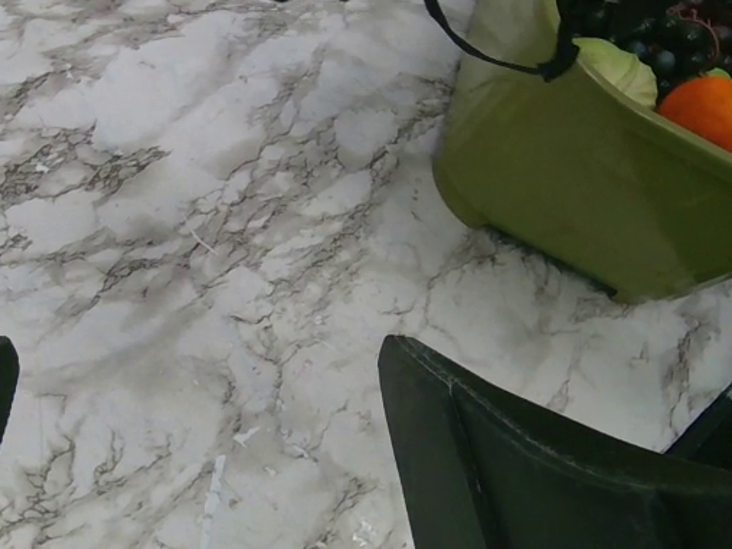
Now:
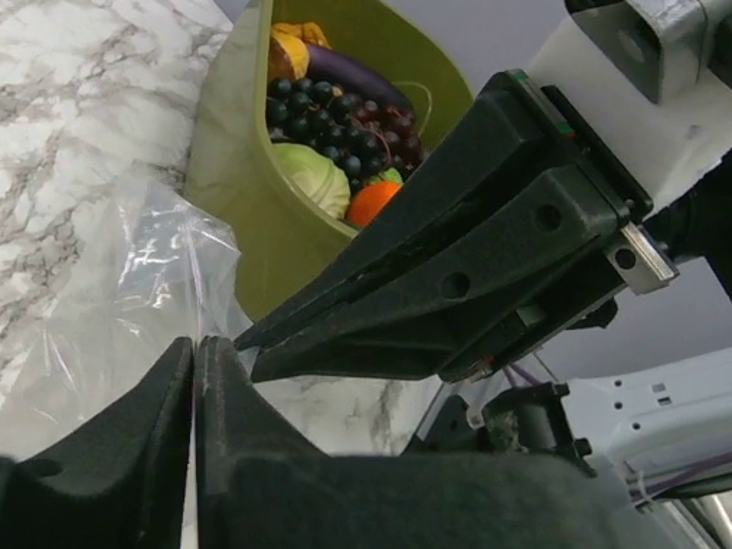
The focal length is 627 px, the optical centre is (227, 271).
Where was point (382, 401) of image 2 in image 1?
[681, 348]
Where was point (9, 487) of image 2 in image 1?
on the gripper
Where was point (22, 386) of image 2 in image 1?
[280, 275]
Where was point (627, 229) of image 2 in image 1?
out of view
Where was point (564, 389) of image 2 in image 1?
out of view
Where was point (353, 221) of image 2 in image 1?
[660, 126]
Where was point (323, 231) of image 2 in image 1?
[621, 118]
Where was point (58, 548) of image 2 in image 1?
on the gripper
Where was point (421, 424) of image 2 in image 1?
out of view
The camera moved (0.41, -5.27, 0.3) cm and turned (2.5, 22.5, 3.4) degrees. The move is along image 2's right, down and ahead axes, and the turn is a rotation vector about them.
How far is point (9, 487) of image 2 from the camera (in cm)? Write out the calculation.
In image 1: it moves with the camera, so can't triangulate
Estimated depth ≈ 3.3 cm
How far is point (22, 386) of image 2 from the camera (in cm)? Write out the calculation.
In image 1: (280, 275)
Lens distortion: small
With the camera's turn undone = (280, 275) rotated by (-2.5, -22.5, -3.4) degrees = (28, 308)
Parallax in y = 308 - 386 = -78 px
Pixels from centre = 308 - 271 = 37 px
Depth = (focal length * move down - pixels from centre * move ahead) / parallax = (627 * (-5.27) - 37 * 0.3) / (-78) = (-3304.29 - 11.1) / (-78) = -3315.39 / (-78) = 42.5 cm
